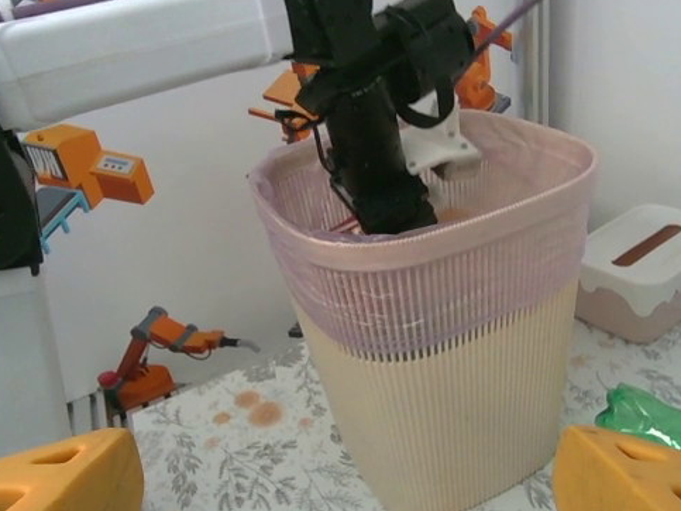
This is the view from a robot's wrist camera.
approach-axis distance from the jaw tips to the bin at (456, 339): 250 millimetres
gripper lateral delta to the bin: right 77 millimetres
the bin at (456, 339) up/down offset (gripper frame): down 152 millimetres
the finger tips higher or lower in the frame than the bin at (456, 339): lower
